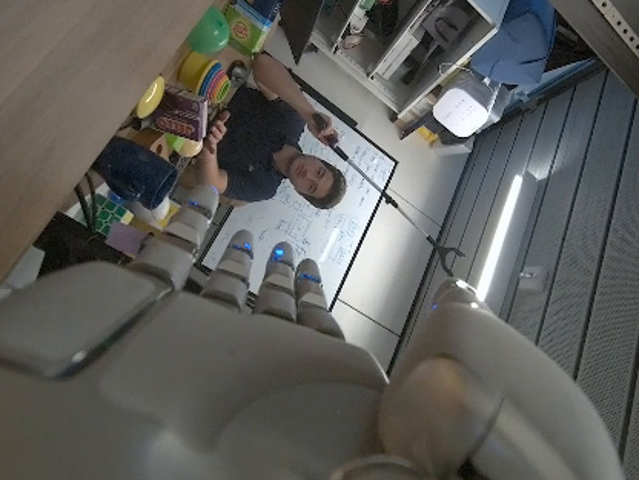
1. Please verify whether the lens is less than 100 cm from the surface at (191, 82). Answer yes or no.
Yes.
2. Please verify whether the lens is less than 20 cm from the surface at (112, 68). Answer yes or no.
No.
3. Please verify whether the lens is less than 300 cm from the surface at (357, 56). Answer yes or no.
Yes.
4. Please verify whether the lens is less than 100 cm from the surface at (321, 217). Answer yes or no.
No.
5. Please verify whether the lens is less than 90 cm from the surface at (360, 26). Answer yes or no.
No.
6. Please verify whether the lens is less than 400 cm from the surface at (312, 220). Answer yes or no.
Yes.
